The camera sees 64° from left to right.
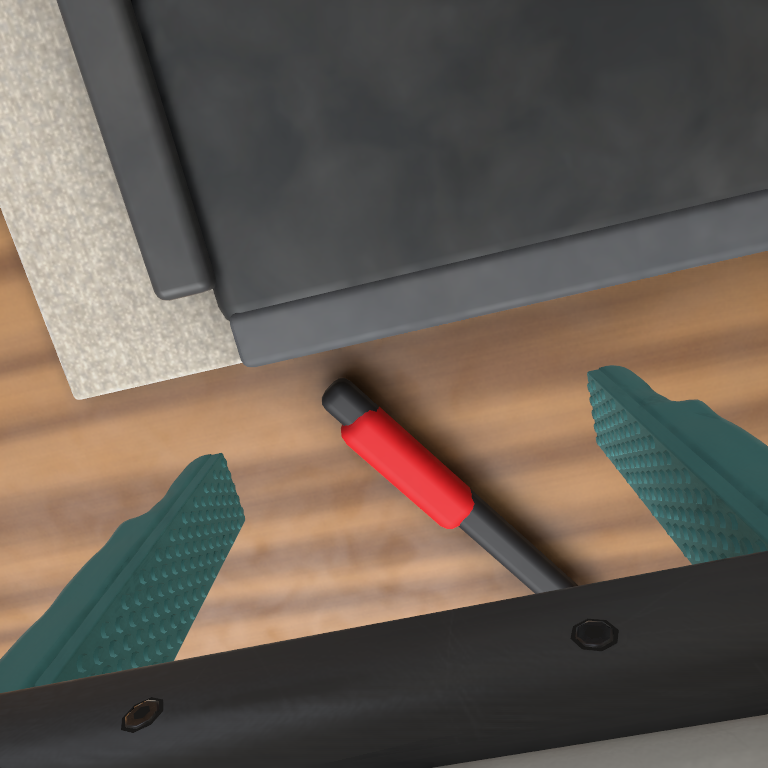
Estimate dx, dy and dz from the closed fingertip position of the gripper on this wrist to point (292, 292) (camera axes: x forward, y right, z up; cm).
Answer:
(7.2, -4.6, 5.8)

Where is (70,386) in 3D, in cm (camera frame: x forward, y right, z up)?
(30.8, -15.9, -0.1)

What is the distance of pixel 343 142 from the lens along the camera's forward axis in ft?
0.787

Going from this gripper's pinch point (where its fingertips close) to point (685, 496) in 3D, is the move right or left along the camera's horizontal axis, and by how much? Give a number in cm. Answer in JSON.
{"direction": "right", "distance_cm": 4.9}

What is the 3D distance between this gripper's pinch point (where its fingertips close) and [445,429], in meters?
0.136

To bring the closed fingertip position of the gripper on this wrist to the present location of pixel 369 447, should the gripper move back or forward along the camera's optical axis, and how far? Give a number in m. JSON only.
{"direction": "forward", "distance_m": 0.114}

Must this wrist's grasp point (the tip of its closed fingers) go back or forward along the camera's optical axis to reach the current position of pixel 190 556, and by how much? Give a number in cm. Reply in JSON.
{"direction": "back", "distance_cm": 3.3}

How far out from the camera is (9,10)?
0.262 meters

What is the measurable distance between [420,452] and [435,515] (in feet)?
0.111

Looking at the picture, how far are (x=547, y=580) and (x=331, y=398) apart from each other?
5.84 inches

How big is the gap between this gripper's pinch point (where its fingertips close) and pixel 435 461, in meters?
0.126

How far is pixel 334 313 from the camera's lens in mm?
257

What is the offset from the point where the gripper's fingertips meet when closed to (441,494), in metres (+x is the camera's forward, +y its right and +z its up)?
(0.119, 0.021, -0.036)

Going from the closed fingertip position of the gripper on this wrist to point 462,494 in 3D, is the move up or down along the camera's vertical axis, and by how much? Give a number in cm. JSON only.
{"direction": "down", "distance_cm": 3.6}

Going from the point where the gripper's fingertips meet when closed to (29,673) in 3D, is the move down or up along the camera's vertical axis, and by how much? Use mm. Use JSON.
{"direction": "down", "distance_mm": 27}

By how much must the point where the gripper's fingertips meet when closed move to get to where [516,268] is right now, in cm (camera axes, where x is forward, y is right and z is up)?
(6.6, 4.7, 6.7)

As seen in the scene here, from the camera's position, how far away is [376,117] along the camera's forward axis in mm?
237

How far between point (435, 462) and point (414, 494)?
1.9 centimetres

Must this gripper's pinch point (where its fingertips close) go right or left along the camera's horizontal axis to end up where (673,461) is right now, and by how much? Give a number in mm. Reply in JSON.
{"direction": "right", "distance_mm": 49}

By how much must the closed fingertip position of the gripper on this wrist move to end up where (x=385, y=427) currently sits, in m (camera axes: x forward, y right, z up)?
(0.113, -0.007, -0.002)
